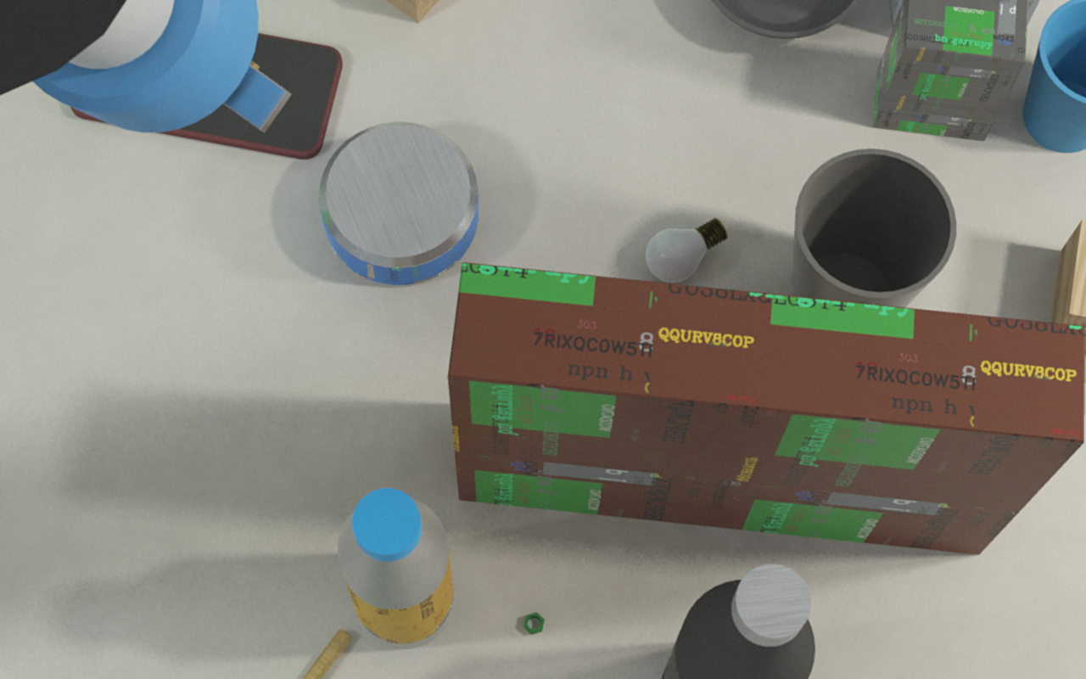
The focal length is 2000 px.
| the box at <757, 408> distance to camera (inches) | 33.6 |
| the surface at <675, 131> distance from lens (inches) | 44.1 |
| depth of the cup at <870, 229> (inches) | 41.9 |
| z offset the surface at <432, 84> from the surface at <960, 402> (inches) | 10.8 |
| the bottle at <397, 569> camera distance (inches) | 35.2 |
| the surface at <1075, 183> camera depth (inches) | 43.8 |
